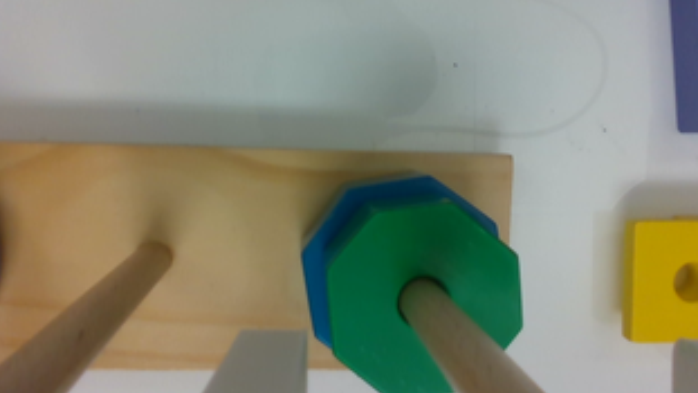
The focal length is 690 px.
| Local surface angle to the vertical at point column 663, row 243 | 88 degrees |
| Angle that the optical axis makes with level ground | 83 degrees |
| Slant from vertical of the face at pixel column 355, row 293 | 88 degrees |
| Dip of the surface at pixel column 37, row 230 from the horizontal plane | 1 degree |
